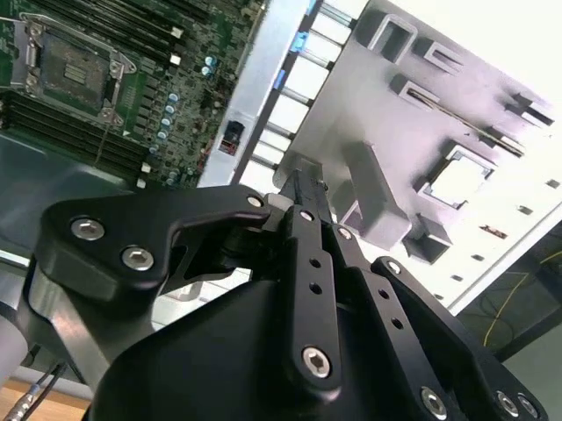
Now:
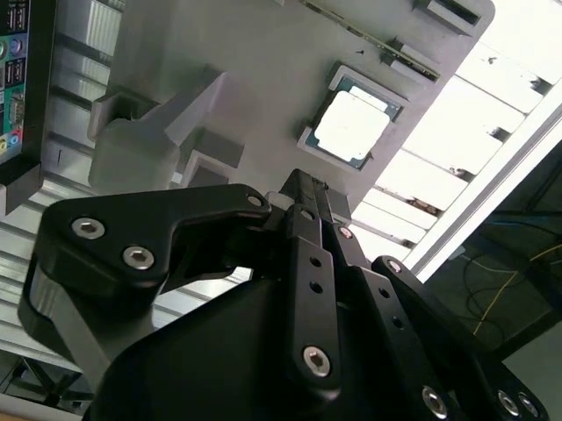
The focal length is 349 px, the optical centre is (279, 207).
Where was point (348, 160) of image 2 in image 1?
[451, 203]
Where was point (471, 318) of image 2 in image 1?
[484, 316]
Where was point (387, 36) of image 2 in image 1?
[485, 125]
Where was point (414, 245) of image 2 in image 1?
[483, 258]
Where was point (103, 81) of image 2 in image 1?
[282, 148]
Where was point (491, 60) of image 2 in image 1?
[550, 136]
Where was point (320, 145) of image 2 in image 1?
[432, 193]
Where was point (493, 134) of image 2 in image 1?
[547, 183]
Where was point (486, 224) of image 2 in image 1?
hidden
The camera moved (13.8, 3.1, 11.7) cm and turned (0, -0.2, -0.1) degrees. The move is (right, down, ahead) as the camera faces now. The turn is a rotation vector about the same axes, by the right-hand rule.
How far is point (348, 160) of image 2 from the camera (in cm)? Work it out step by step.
Match in image 1: (451, 203)
Lens distortion: small
Without the rotation = (451, 203) rotated by (0, 0.2, 0.1) degrees = (453, 203)
Shift in x = 453 - 348 = 105 px
Pixels from centre = 453 - 279 = 174 px
Depth = (focal length * move right - pixels from centre * move ahead) / shift = (349 * 13.8 - 174 * 11.7) / 105 = (4816.2 - 2035.8) / 105 = 2780.4 / 105 = 26.5 cm
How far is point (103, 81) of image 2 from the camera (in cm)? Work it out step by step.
Match in image 1: (282, 148)
Lens distortion: small
Without the rotation = (282, 148) rotated by (0, 0.2, 0.1) degrees = (283, 148)
Shift in x = 283 - 103 = 180 px
Pixels from centre = 283 - 279 = 4 px
Depth = (focal length * move right - pixels from centre * move ahead) / shift = (349 * 13.8 - 4 * 11.7) / 180 = (4816.2 - 46.8) / 180 = 4769.4 / 180 = 26.5 cm
